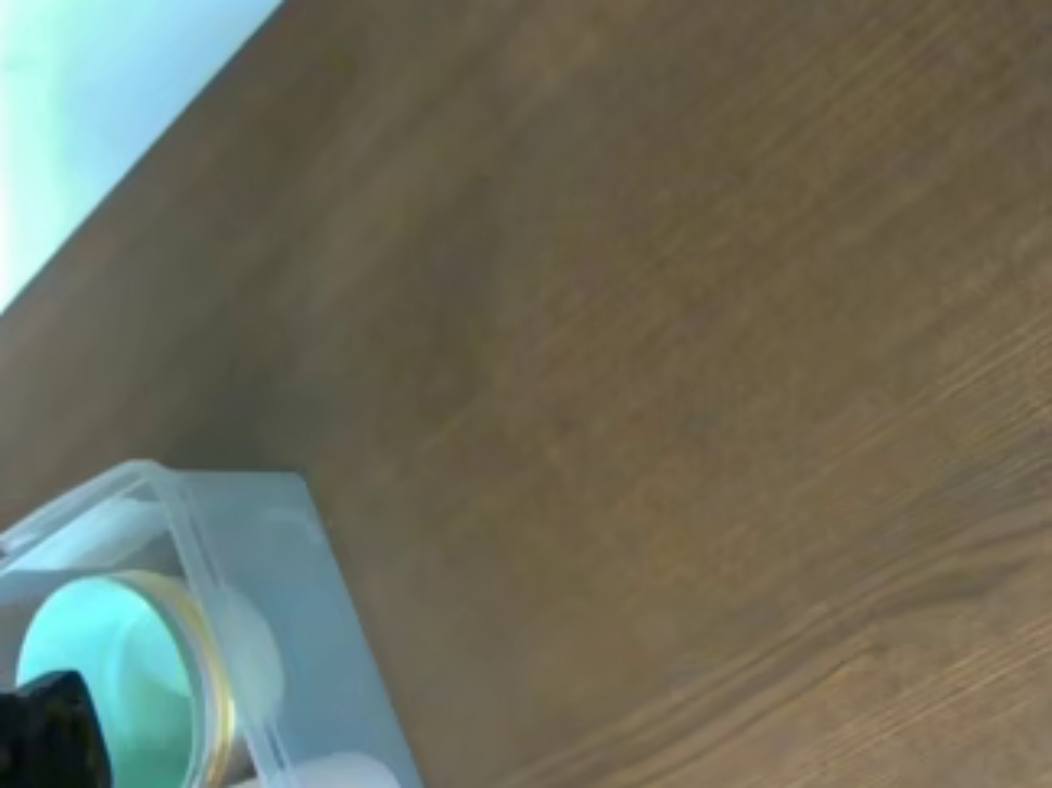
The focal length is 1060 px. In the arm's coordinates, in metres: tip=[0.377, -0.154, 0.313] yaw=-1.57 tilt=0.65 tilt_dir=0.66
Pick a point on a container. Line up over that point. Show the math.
Container: at (216, 529)
Where the gripper would land: (989, 497)
Offset right in the picture ≈ -0.306 m
Offset up in the picture ≈ -0.020 m
Picture right, in the arm's axes = (cos(yaw), sin(yaw)) = (cos(-1.57), sin(-1.57)) = (0.001, -1.000)
Picture up, in the arm's axes = (-sin(yaw), cos(yaw)) = (1.000, 0.001)
Move = offset right × picture right + offset up × picture up = -0.306 × (0.001, -1.000) + (-0.020) × (1.000, 0.001) = (-0.020, 0.306) m
New position = tip + move = (0.377, -0.154) + (-0.020, 0.306) = (0.357, 0.152) m
Distance to move = √((-0.020)² + 0.306²) = 0.307 m
Lined up before the move (within 0.02 m)? 0.307 ≥ 0.02, so no
